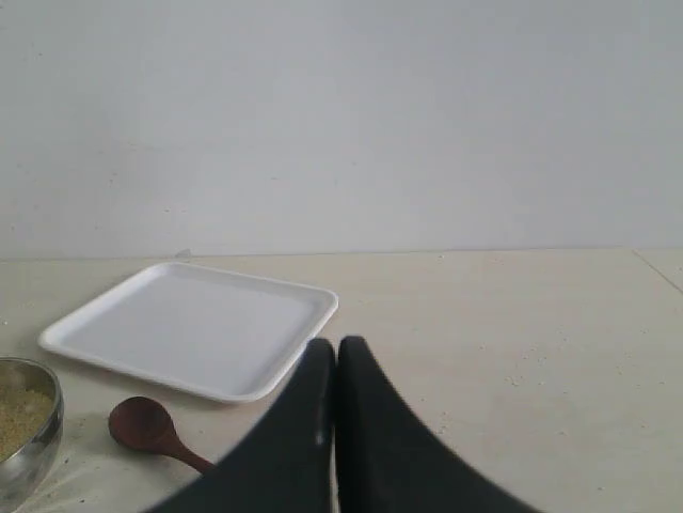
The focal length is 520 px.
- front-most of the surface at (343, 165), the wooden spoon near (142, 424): the wooden spoon near (142, 424)
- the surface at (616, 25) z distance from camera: 586 millimeters
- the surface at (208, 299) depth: 596 millimeters
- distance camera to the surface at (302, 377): 95 millimeters
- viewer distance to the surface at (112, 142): 647 millimeters
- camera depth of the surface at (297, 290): 602 millimeters
